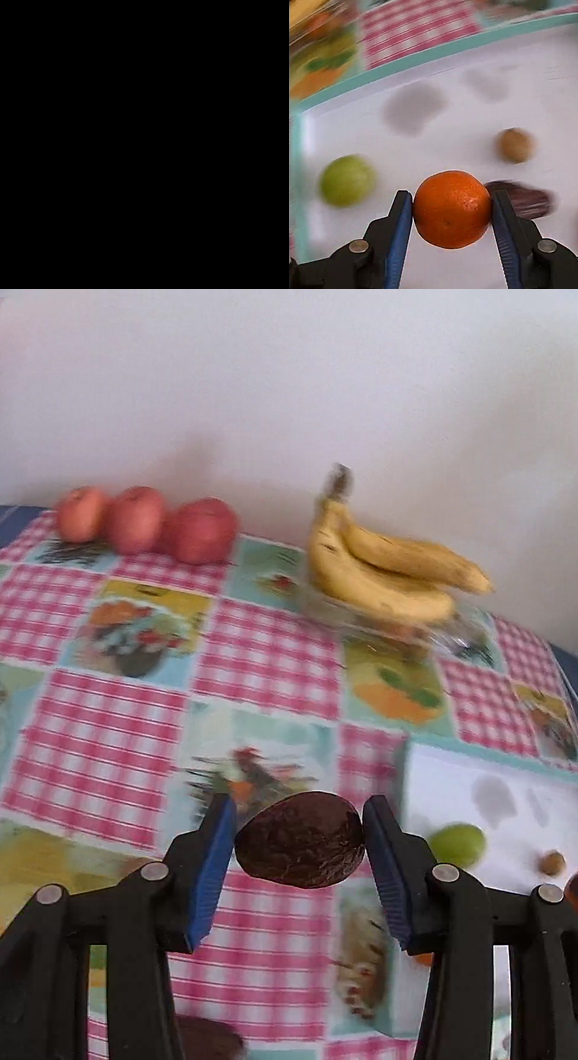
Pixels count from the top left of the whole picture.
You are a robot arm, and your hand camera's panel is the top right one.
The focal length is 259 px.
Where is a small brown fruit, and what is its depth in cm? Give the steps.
Location: (515, 144)
Endpoints: (495, 149), (535, 143)
Span in pixels = sqrt((535 - 495)^2 + (149 - 143)^2) = 40 px
Actual span ≈ 2.9 cm
Depth = focal length * actual span / span in pixels = 259 * 2.9 / 40 = 18.8 cm
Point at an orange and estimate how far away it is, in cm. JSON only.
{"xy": [452, 210], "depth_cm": 10.6}
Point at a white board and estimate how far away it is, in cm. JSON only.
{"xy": [534, 103], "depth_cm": 20.5}
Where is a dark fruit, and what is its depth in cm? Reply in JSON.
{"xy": [528, 200], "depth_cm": 15.7}
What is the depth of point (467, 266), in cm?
17.0
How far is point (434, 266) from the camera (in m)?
0.174
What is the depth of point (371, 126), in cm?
22.4
